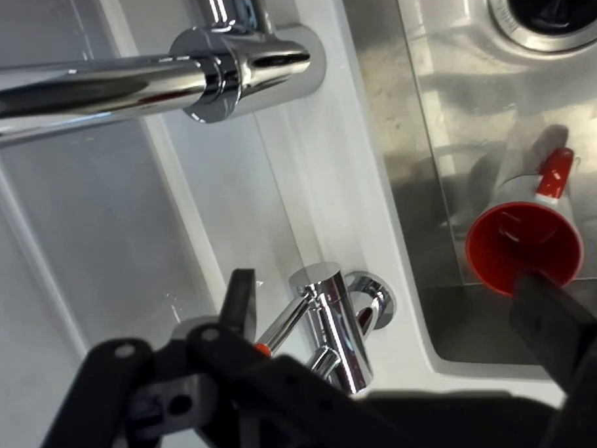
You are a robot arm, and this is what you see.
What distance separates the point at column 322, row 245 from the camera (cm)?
41 cm
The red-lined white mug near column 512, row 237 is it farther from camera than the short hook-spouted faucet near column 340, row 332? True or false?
True
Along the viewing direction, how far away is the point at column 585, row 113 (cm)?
44 cm
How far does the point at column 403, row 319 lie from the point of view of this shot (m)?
0.40 m
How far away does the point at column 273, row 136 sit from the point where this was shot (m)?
0.39 m
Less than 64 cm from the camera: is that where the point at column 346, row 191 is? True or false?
True
